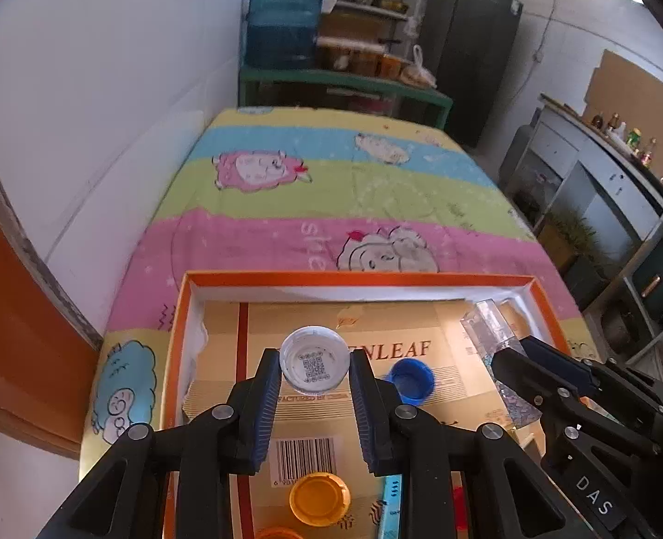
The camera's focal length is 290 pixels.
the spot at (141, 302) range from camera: 18.2 centimetres
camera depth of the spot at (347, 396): 16.0 centimetres
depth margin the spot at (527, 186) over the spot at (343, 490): 117.1 centimetres
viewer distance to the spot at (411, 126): 55.6 centimetres
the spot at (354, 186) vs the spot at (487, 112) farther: the spot at (487, 112)
